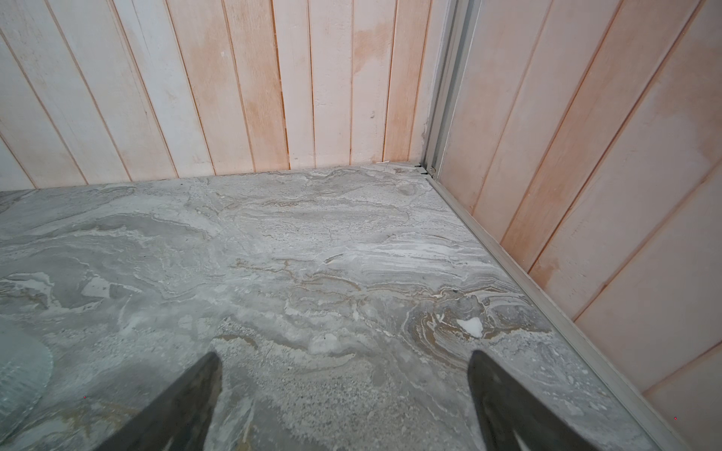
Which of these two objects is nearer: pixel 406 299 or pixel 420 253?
pixel 406 299

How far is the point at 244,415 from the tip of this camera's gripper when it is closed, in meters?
0.124

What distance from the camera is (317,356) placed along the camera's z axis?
0.201 m

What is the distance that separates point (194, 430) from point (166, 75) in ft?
1.516

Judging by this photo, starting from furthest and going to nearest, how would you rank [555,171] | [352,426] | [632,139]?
[555,171] → [632,139] → [352,426]

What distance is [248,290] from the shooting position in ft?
0.817

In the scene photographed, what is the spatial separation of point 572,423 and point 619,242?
16.7cm

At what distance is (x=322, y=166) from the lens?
49.9cm

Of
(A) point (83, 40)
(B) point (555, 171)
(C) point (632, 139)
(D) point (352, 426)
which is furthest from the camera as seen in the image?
(A) point (83, 40)

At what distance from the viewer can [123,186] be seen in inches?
15.66

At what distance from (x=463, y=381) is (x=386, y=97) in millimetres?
416

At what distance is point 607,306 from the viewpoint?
9.90 inches

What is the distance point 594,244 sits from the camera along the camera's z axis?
0.850 ft

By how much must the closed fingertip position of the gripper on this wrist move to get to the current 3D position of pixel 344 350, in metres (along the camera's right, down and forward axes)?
(0.002, 0.048, 0.111)

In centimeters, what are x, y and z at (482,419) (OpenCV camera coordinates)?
(4.8, 6.3, 8.6)

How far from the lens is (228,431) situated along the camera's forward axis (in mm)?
163

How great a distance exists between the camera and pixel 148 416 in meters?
0.065

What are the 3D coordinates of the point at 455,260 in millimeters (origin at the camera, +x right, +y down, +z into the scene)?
(126, 41, 283)

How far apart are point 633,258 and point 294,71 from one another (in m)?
0.466

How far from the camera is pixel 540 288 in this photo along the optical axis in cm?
31.9

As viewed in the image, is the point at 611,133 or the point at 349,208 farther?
the point at 349,208

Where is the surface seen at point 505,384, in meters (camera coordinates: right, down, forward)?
(0.048, 0.045, 0.074)

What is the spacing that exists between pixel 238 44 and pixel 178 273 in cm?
32.1

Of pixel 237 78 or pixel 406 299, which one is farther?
pixel 237 78

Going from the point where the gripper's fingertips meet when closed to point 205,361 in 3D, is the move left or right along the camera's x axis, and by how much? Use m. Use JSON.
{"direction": "left", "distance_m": 0.046}

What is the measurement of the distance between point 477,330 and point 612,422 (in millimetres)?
90

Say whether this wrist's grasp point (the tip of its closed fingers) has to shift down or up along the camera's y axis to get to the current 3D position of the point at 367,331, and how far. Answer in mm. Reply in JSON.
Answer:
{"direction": "down", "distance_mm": 39}
